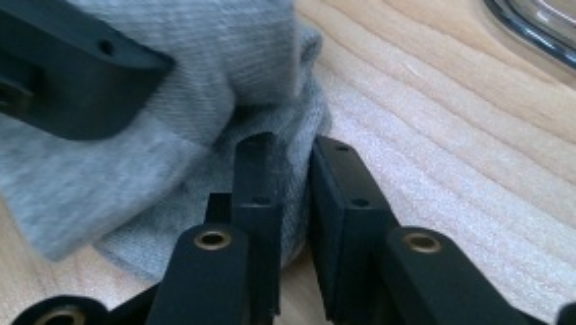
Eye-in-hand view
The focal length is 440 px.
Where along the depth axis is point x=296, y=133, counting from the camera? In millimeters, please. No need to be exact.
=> Approx. 104 millimetres.
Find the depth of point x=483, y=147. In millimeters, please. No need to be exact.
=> Approx. 120 millimetres.
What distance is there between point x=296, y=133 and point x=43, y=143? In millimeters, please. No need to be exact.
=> Approx. 56 millimetres.
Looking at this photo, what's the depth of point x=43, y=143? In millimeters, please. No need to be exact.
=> Approx. 92 millimetres.
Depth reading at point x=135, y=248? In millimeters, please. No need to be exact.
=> Approx. 95 millimetres.
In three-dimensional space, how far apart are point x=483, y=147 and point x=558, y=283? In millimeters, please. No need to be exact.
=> Approx. 37 millimetres.
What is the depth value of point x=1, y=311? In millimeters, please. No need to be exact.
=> Approx. 109 millimetres.
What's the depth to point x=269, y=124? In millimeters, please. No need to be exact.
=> Approx. 104 millimetres.
